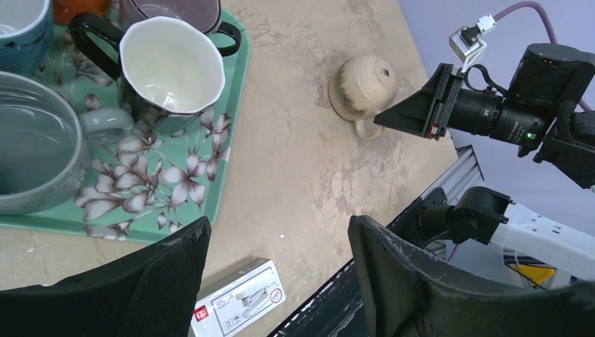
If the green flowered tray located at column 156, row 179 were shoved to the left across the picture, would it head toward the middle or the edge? the edge
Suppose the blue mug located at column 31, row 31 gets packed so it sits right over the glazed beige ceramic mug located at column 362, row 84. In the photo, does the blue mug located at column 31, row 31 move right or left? right
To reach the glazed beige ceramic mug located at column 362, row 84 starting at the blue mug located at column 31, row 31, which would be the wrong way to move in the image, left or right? left
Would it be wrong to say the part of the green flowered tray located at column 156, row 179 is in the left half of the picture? no
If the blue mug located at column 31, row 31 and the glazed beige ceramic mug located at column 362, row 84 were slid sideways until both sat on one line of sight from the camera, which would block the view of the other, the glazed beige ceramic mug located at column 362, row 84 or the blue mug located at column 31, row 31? the blue mug
